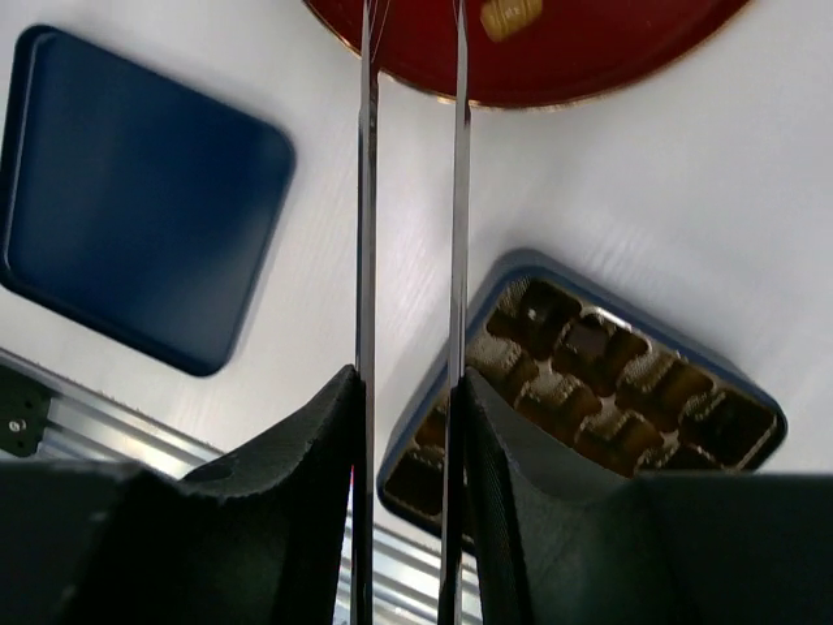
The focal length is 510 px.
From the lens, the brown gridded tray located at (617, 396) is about 31 cm away.
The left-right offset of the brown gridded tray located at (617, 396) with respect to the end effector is 12 cm right.
